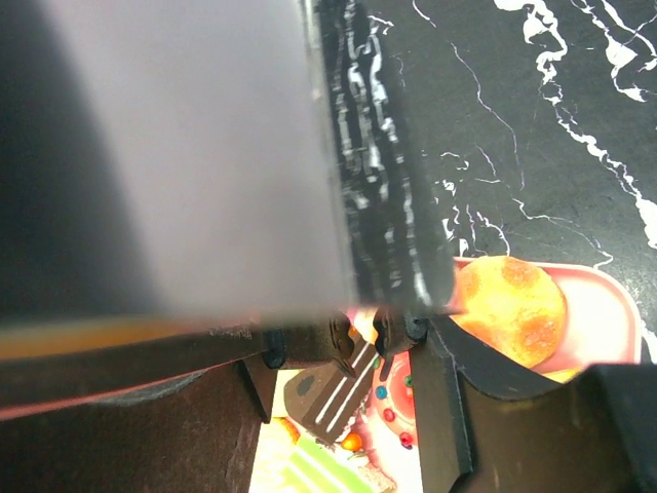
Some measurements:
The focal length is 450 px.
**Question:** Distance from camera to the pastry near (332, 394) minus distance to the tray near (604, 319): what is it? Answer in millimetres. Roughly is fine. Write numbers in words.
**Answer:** forty-one millimetres

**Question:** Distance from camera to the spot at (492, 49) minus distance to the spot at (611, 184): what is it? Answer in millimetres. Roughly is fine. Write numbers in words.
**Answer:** sixty millimetres

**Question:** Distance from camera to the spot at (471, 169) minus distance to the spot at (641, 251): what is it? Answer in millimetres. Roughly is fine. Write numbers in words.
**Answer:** sixty-four millimetres

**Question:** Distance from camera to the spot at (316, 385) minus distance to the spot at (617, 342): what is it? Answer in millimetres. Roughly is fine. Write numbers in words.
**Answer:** fifty-three millimetres

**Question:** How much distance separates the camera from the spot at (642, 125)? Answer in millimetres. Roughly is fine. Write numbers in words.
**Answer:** two hundred fifty-two millimetres

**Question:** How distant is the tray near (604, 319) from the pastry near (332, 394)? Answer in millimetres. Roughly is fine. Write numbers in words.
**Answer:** one hundred sixty-six millimetres

